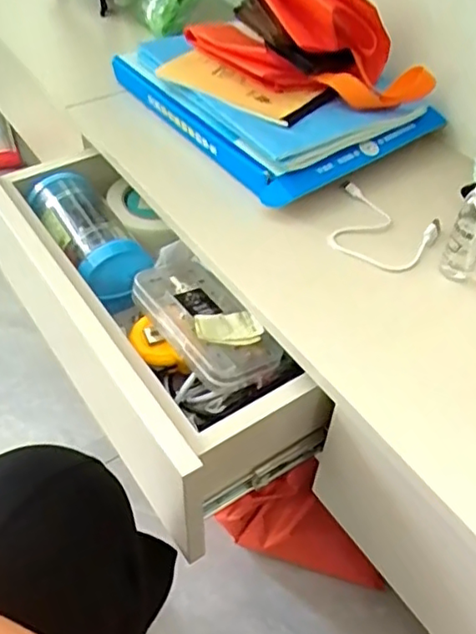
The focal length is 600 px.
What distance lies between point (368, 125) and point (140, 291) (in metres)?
0.313

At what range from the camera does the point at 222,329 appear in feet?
1.894

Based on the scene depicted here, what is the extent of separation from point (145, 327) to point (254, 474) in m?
0.186

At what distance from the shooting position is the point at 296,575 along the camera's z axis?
761 mm

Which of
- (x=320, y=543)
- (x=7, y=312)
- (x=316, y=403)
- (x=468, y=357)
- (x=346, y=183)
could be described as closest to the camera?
(x=468, y=357)

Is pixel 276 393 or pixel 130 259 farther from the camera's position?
pixel 130 259

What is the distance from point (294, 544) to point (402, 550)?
25.6 centimetres

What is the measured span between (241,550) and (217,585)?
0.175 ft

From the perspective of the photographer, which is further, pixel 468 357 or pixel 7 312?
pixel 7 312

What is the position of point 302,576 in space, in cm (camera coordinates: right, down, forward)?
(8.3, 33.3, 76.0)

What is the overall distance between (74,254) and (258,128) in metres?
0.245

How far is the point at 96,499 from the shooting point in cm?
37.8

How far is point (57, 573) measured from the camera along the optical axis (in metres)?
0.387

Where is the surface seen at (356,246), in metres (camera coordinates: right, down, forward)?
(0.117, -0.069, 0.599)

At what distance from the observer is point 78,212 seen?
29.17 inches

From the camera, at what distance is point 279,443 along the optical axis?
566mm

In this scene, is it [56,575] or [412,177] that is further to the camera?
[412,177]

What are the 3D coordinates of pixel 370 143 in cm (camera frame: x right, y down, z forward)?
(14.6, -19.1, 67.1)

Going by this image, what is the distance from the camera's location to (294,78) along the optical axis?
0.690 m

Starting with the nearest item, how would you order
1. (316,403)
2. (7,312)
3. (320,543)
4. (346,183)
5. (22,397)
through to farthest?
(316,403) → (346,183) → (320,543) → (22,397) → (7,312)

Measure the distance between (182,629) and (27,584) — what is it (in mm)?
438

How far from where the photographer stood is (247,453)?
54.0 cm

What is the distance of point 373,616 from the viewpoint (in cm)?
73.2
